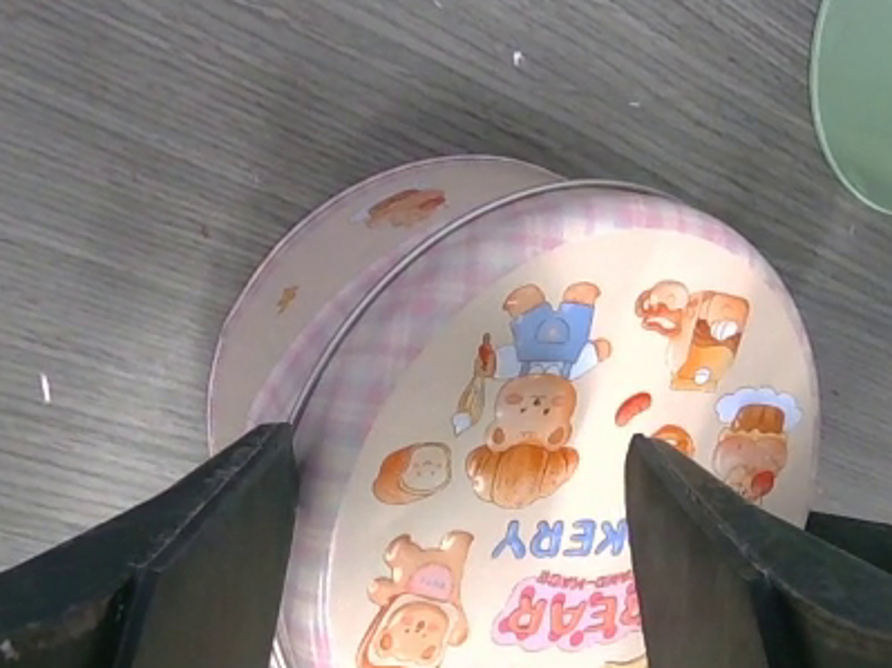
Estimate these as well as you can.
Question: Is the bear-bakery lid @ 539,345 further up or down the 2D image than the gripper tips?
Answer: Up.

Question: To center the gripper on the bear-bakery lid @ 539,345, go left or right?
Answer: Right.

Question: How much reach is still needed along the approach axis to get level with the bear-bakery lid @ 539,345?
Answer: 0.7 inches.

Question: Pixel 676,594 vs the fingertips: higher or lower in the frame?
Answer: Lower.

